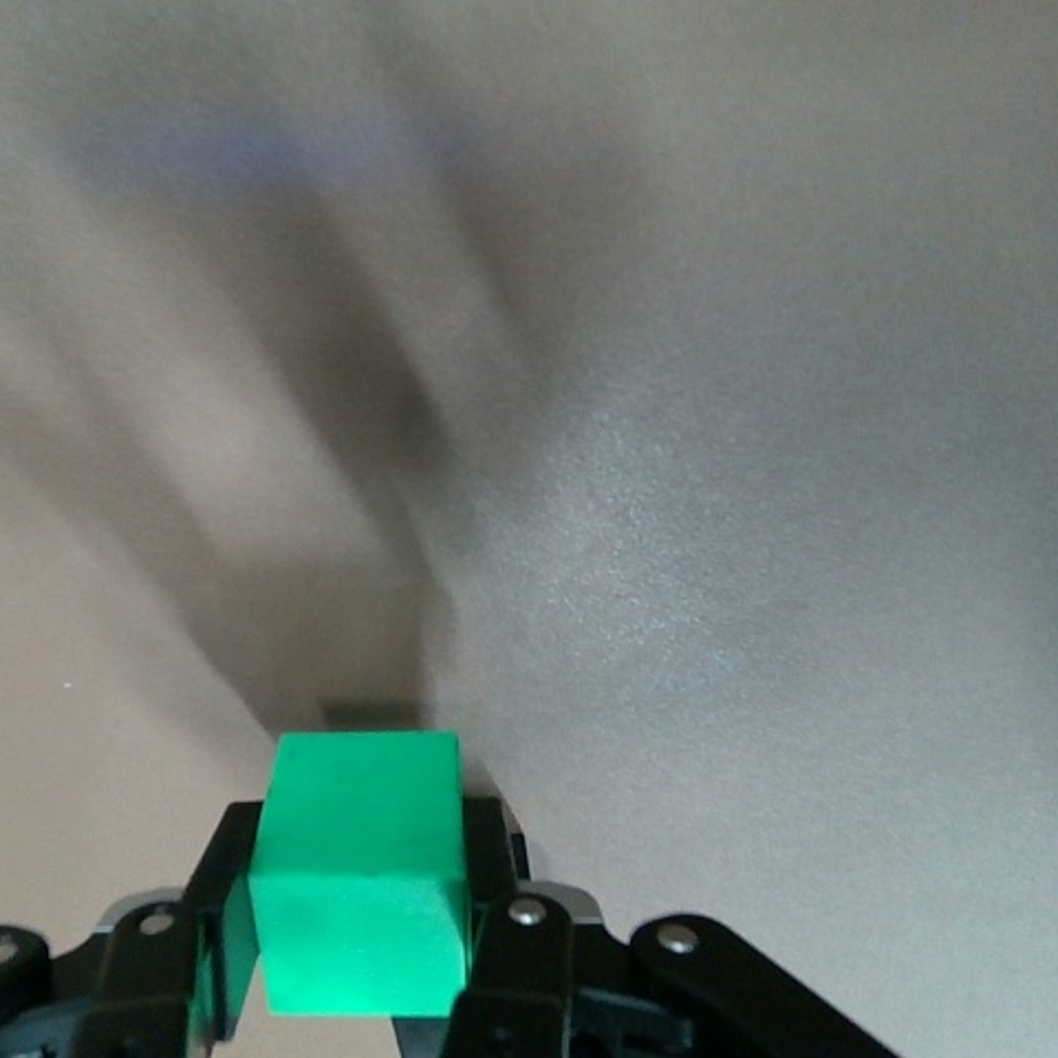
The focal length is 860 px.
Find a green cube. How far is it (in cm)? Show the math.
Location: (362, 893)
Opposite edges: (355, 731), (361, 1016)
Apparent size = √((361 - 355)² + (1016 - 731)²) = 285 px
Real size ≈ 4.9 cm
Distance from the camera = focal length × real size / apparent size = 860 × 4.9 / 285 = 14.8 cm
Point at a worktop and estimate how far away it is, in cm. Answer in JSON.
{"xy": [770, 439], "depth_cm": 15.1}
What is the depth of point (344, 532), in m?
0.16
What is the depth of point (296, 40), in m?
0.12
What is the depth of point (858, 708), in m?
0.18
